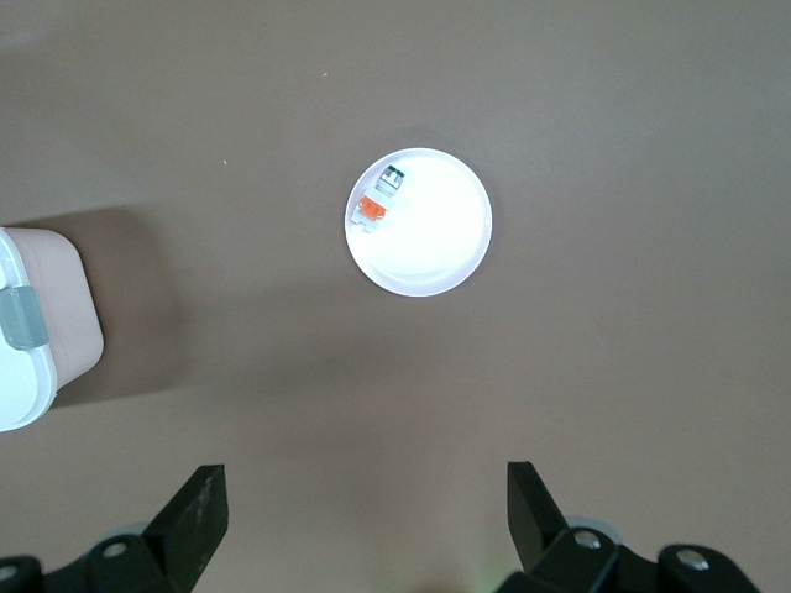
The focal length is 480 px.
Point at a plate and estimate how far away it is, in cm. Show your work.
Position in the image: (429, 241)
Edges: (418, 148), (418, 295)
Span in the image = 295 - 148 = 147 px
Real span ~ 18.3 cm
Distance = focal length * real span / span in the image = 480 * 18.3 / 147 = 59.8 cm
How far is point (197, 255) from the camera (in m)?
0.629
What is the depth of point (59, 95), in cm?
59.8
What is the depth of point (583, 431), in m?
0.659
